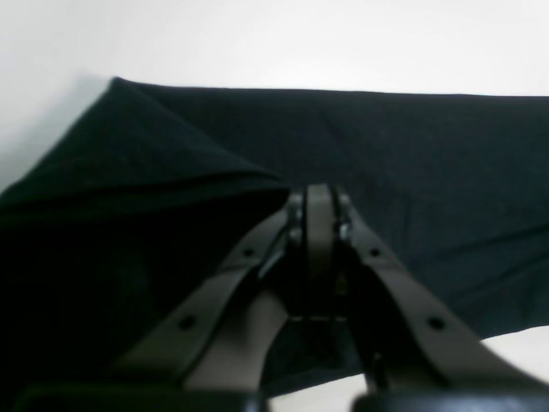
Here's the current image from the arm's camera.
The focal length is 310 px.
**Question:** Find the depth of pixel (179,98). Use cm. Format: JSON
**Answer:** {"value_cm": 16.0}

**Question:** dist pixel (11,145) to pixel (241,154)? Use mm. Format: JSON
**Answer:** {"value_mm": 100}

